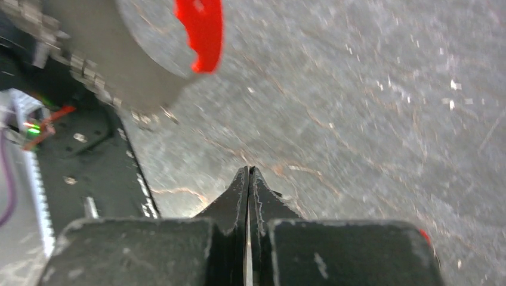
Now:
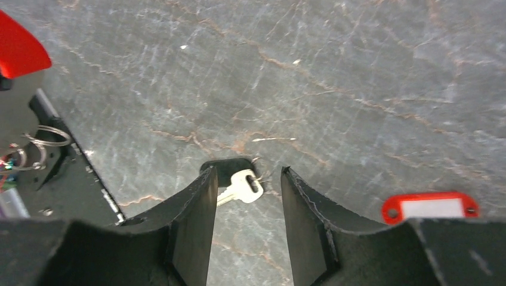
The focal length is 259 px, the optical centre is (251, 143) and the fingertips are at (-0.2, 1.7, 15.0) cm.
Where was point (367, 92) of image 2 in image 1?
[373, 156]
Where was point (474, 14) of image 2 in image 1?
[435, 132]
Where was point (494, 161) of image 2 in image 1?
[439, 215]
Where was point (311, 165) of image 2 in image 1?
[329, 193]
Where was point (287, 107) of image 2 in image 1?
[319, 151]
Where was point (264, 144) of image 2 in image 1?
[297, 171]
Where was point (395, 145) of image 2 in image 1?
[385, 192]
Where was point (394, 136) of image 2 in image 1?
[385, 187]
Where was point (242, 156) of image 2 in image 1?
[278, 175]
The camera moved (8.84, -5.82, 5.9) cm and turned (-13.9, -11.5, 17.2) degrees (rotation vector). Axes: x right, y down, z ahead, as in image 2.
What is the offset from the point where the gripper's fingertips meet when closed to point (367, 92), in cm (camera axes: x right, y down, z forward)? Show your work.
Same point in image 1: (373, 156)
Lens distortion: small
Corrected for the turn = (373, 156) rotated by (13.9, 11.5, -17.2) degrees = (438, 39)
Parallax in x = 438 - 367 = 71 px
Pixels from centre = 438 - 251 = 187 px
Depth = (focal length * move right - pixels from centre * move ahead) / parallax = (259 * 8.84 - 187 * 5.9) / 71 = (2289.56 - 1103.3) / 71 = 1186.26 / 71 = 16.7 cm
Right of the camera = (x - centre x) * depth / focal length = (367 - 251) * 16.7 / 259 = 7.5 cm
Down from the camera = (y - centre y) * depth / focal length = (92 - 143) * 16.7 / 259 = -3.3 cm
From the fingertips = (right, down, depth) - fingertips = (7.5, -3.3, 16.7) - (-0.2, 1.7, 15.0) = (7.7, -5.0, 1.7) cm
Between the fingers? no
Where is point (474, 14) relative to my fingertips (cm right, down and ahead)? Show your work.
Same point in image 1: (435, 132)
Lens distortion: small
Corrected for the turn = (435, 132) rotated by (13.9, 11.5, -17.2) degrees = (520, -21)
Parallax in x = 520 - 474 = 46 px
Pixels from centre = 520 - 251 = 269 px
Depth = (focal length * move right - pixels from centre * move ahead) / parallax = (259 * 8.84 - 269 * 5.9) / 46 = (2289.56 - 1587.1) / 46 = 702.46 / 46 = 15.3 cm
Right of the camera ≈ 13.3 cm
Down from the camera ≈ -7.8 cm
From the fingertips = (right, down, depth) - fingertips = (13.3, -7.8, 15.3) - (-0.2, 1.7, 15.0) = (13.5, -9.5, 0.3) cm
Between the fingers? no
